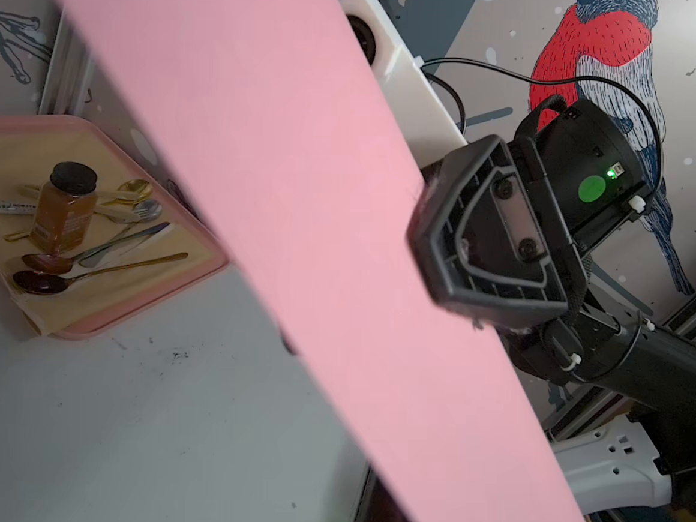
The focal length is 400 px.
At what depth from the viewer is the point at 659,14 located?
434 millimetres

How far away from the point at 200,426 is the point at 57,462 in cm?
12.6

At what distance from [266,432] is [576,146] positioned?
0.481 m

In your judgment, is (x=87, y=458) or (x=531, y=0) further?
(x=531, y=0)

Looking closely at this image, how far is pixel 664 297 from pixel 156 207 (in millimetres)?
816

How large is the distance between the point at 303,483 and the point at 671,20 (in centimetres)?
70.5

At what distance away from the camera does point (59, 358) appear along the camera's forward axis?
0.492m

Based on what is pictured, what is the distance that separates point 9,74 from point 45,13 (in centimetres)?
10.5

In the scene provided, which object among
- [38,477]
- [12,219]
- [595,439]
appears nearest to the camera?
[595,439]

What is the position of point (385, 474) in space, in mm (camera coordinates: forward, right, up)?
(77, 7, -36)

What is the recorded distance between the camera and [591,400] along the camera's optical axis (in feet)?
2.174

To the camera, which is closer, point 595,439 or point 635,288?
point 595,439

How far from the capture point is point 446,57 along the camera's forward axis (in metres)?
0.528

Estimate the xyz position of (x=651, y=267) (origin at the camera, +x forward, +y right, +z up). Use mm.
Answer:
(562, 464, -10)

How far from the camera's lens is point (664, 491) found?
335mm

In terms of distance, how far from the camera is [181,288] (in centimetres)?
63.4

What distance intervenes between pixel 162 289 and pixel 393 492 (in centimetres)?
59.6

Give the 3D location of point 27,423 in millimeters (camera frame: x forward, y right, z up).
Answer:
(439, -292, -138)

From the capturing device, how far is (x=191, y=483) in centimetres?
46.8

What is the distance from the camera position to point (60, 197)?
1.707ft

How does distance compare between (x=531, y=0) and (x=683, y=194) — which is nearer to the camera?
(x=531, y=0)

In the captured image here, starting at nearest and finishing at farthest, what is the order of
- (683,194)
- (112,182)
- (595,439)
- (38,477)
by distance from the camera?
(595,439), (38,477), (683,194), (112,182)

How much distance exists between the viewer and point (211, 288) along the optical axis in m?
0.665
